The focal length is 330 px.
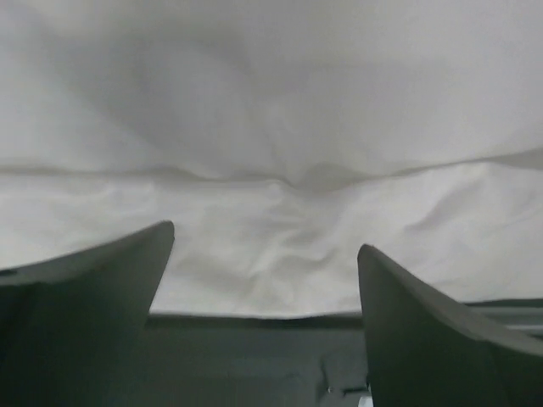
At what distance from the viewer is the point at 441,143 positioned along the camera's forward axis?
166 mm

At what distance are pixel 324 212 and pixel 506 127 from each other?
0.10 metres

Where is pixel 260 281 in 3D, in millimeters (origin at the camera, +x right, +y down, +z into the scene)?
(-8, 47, 210)

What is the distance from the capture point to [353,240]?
0.20 metres

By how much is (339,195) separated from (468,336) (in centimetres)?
11.7

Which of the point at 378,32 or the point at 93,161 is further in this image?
the point at 93,161

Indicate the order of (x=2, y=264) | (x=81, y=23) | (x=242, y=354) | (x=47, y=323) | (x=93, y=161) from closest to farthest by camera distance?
(x=47, y=323)
(x=81, y=23)
(x=93, y=161)
(x=2, y=264)
(x=242, y=354)

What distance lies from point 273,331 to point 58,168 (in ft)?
0.58

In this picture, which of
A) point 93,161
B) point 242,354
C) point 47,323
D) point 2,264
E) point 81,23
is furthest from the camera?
point 242,354

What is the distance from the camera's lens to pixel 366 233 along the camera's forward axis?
19.3 cm

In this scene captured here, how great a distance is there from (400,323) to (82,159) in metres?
0.16

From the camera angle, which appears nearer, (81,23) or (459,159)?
(81,23)

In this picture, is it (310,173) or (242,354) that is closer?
(310,173)

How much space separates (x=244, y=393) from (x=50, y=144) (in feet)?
0.81

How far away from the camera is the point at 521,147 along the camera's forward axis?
0.17 meters

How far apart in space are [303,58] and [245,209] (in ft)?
0.27

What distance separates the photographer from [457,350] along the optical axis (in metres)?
0.07

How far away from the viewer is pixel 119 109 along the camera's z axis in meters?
0.15

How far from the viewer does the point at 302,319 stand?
9.48 inches

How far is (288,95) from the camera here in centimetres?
15.2

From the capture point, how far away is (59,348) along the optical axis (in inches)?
2.81

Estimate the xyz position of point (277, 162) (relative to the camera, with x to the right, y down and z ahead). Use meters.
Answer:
(0.003, -0.023, 0.169)

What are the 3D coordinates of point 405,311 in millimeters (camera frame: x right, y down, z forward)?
(38, 30, 95)
